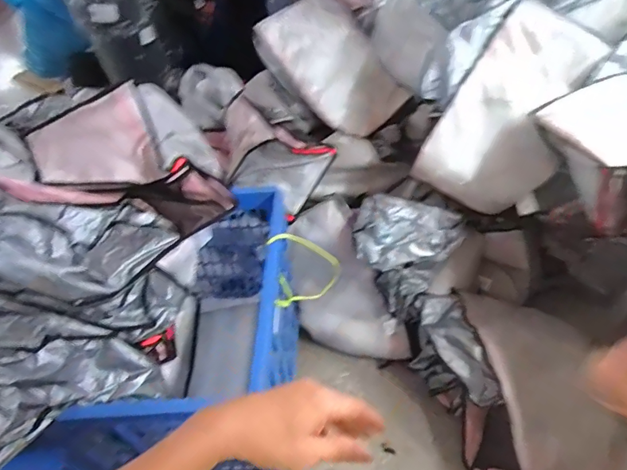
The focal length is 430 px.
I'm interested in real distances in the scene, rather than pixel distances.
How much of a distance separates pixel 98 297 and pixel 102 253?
0.292 feet

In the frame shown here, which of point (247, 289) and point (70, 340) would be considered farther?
point (247, 289)

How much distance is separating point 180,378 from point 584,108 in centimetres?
115.4

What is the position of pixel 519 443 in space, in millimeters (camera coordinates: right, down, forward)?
(473, 478, 974)

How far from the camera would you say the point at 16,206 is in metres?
0.767

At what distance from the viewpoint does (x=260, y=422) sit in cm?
36.8

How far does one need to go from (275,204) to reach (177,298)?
34.9 cm

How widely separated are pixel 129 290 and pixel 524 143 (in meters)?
1.009

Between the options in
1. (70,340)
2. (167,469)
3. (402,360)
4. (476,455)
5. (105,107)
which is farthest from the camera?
(402,360)

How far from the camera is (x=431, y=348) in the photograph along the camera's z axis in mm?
1182

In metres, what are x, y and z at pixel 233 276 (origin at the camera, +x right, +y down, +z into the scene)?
(-0.251, 0.131, 1.372)

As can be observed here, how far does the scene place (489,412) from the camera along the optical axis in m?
1.137

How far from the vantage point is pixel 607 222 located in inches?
37.11

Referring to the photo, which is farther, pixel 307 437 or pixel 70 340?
pixel 70 340

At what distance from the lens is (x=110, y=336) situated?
85.0cm

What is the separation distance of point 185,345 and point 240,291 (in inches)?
14.46

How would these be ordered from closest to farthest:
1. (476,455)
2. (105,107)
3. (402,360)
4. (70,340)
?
(70,340) → (105,107) → (476,455) → (402,360)

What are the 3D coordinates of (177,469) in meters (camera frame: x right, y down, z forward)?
(-0.108, 0.187, 0.349)

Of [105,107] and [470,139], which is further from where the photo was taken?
[470,139]

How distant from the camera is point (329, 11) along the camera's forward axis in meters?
1.513

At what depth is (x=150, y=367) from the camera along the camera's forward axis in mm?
876

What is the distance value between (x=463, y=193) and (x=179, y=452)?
1063 millimetres

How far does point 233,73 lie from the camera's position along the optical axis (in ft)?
5.016
